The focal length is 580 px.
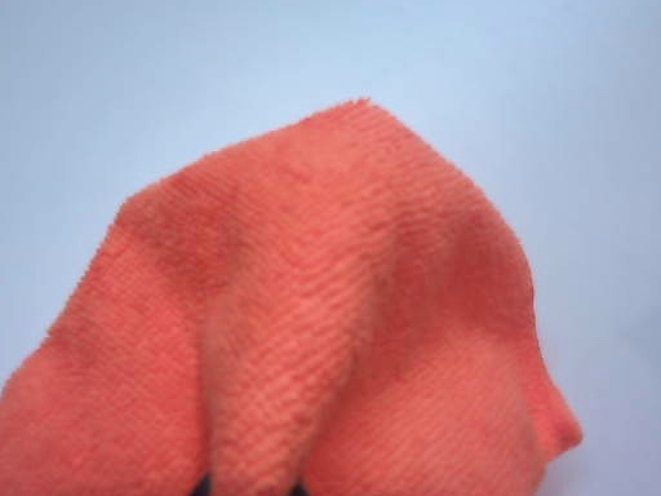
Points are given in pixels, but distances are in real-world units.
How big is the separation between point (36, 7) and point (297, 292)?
24.9 cm

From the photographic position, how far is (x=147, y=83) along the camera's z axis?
0.26 metres

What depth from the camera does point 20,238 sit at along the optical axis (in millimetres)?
214

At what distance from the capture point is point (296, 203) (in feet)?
0.35

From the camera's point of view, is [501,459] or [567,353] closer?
[501,459]

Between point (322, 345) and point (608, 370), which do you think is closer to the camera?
point (322, 345)

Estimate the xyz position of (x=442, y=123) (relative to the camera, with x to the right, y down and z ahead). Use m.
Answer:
(0.049, -0.055, 0.260)

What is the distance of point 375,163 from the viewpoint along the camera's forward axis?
0.11 metres

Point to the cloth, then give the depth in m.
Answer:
(325,322), 0.099 m

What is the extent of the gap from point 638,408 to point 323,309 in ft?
0.52

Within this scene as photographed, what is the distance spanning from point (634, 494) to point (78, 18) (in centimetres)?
29.5

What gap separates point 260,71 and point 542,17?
0.482ft

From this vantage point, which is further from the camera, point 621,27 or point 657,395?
point 621,27

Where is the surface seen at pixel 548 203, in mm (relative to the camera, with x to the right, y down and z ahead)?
(89, -18, 244)

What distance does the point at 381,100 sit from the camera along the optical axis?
0.26m

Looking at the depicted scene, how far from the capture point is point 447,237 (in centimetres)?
12.3

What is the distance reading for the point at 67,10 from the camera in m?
0.27

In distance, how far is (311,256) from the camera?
0.10 metres
